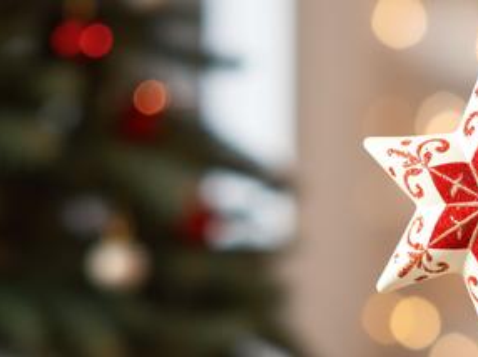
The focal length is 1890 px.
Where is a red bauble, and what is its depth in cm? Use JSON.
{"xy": [82, 39], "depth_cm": 198.9}
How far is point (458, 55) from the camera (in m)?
2.23
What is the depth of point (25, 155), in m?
1.92
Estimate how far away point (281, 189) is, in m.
2.13
